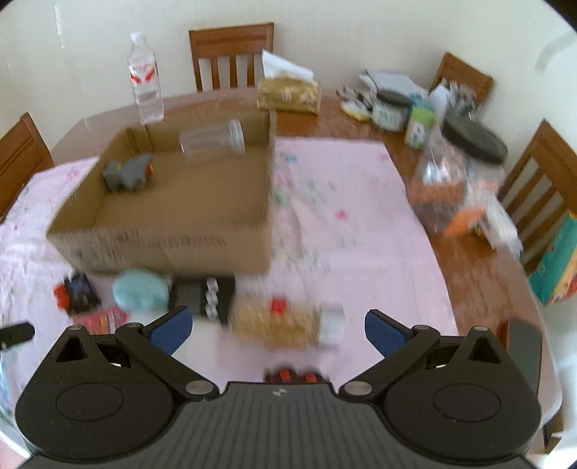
Measure how far the wooden bench at pixel (461,77) and point (300,344) are from each other.
(A) 0.669 meters
(B) 1.403 meters
B
what depth is point (390,452) at
(A) 0.020 meters
(B) 0.035 meters
B
Distance from point (347,63) to the tissue pack at pixel (289,95)?
(A) 1.989 meters
(B) 9.479 meters
(C) 4.341 meters
(D) 0.911 meters
D
Would you say the wooden bench at pixel (461,77) or the tissue pack at pixel (289,95) is farther from the camera?
(A) the tissue pack
(B) the wooden bench
B
Is point (300,344) set back farther from the camera than point (482,296)?
(A) No
(B) Yes
A
What distance separates point (70,125) from the camera?
(A) 1.114 meters
(B) 1.853 meters
A
Could you tell me how far apart point (482,296) and point (393,295) really are?
(A) 0.564 meters
(B) 0.272 meters
(C) 0.064 meters
(D) 0.132 meters
D
